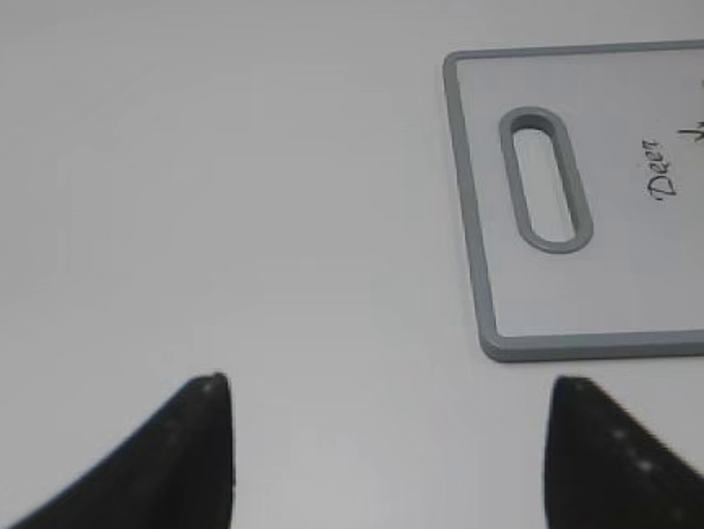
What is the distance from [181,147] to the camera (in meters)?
0.48

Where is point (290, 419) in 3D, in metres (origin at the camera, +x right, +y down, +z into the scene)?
(-0.028, 0.070, 0.370)

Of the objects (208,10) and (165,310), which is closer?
(165,310)

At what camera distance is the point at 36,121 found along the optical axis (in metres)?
0.50

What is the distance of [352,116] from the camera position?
1.607 ft

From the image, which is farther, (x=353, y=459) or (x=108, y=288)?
(x=108, y=288)

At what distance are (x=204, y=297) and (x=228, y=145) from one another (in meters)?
0.11

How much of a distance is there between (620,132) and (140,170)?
0.28 m

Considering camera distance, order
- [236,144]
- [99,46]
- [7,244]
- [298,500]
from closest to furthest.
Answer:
[298,500]
[7,244]
[236,144]
[99,46]

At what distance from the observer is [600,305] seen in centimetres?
39.2

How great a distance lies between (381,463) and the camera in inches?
13.99

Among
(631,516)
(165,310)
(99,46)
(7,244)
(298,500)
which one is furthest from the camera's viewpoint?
(99,46)

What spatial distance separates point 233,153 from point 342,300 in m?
0.13

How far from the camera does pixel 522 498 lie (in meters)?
0.34

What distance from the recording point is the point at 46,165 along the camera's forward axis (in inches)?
18.71

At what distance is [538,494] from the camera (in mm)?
344

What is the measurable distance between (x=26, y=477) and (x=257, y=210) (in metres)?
0.17

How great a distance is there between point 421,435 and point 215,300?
0.13 m

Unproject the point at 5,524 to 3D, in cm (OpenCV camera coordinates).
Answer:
(-14.5, 10.9, 34.8)

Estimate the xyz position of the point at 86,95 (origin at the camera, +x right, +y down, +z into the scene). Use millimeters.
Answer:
(-169, -108, 511)

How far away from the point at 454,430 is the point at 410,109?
0.21 meters

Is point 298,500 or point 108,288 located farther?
point 108,288

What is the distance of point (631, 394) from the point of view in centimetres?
37.1
